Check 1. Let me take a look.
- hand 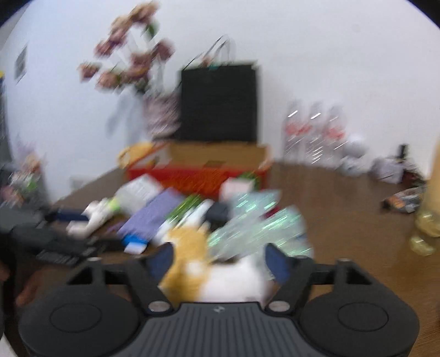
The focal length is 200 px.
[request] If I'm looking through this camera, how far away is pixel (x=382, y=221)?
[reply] In camera coordinates, pixel (x=382, y=221) has a depth of 26.9cm.
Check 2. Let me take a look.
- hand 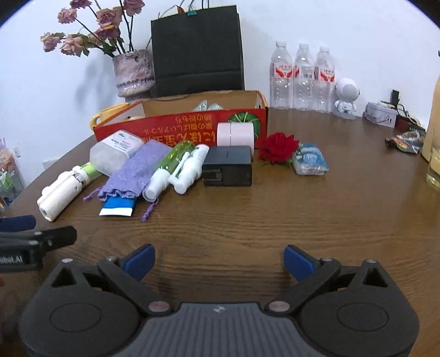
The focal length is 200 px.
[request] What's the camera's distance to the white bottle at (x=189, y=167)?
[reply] The camera is separated from the white bottle at (x=189, y=167) by 24.1cm.
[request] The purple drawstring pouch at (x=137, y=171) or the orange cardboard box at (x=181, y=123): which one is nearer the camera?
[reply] Between the orange cardboard box at (x=181, y=123) and the purple drawstring pouch at (x=137, y=171), the nearer to the camera turns out to be the purple drawstring pouch.
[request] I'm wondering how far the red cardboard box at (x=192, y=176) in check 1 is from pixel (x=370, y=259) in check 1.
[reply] Taking depth into account, pixel (x=370, y=259) in check 1 and the red cardboard box at (x=192, y=176) in check 1 are 32.8cm apart.
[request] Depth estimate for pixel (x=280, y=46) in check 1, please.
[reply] The depth at pixel (x=280, y=46) in check 1 is 49.0cm.
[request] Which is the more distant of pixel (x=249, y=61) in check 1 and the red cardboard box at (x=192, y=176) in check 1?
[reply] Between pixel (x=249, y=61) in check 1 and the red cardboard box at (x=192, y=176) in check 1, the object deeper in the scene is pixel (x=249, y=61) in check 1.
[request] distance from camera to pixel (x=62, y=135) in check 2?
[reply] From the look of it, pixel (x=62, y=135) in check 2 is 77.6cm from the camera.
